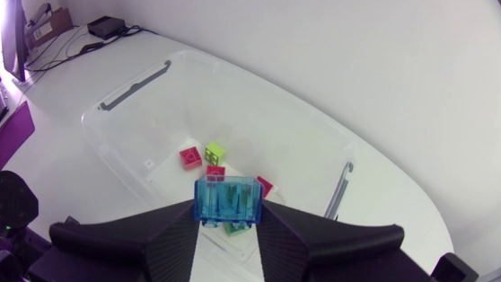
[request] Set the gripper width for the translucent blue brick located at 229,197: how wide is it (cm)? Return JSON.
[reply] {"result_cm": 2.2}
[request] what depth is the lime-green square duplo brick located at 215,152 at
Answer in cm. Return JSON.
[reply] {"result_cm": 35.1}
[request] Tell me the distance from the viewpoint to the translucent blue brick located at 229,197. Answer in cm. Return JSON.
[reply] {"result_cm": 9.3}
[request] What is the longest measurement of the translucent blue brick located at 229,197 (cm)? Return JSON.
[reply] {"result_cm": 3.1}
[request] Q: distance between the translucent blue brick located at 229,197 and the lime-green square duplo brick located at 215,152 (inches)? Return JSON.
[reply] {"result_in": 10.2}
